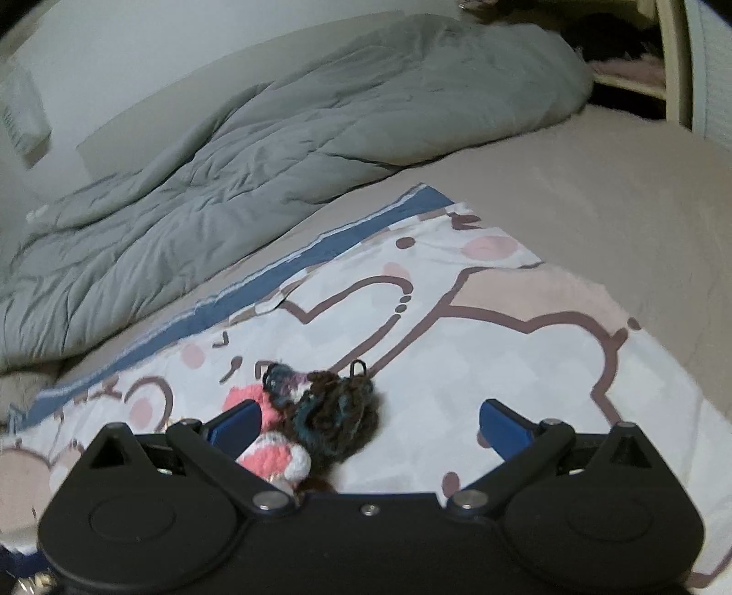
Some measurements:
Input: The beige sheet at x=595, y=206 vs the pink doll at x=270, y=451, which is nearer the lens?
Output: The pink doll.
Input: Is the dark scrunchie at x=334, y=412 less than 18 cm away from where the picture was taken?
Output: no
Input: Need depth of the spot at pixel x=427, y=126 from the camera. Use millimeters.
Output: I'd estimate 580 mm.
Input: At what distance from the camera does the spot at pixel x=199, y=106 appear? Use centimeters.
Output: The depth is 76.1 cm.
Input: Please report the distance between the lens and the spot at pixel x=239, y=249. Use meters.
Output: Somewhere near 0.552 m.
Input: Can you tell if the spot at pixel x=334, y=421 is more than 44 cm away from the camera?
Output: no
